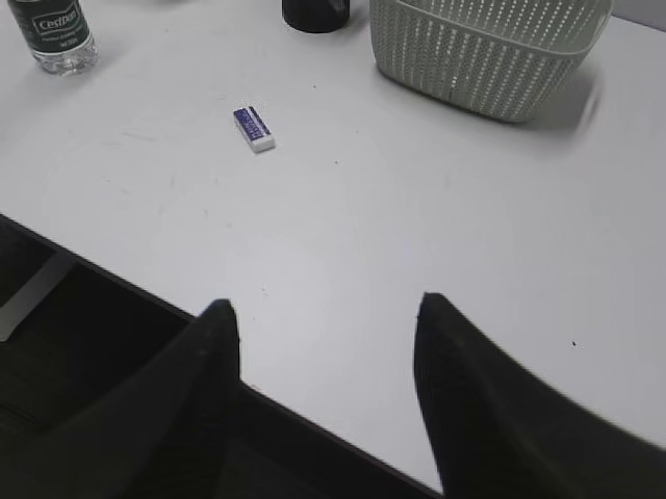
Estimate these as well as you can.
In this image, the depth of the spot at pixel (310, 179) is roughly 44 cm.
Measured from the camera, the spot at pixel (562, 210) is 43 cm away.
From the viewpoint of this photo, the spot at pixel (287, 394) is 33 cm away.
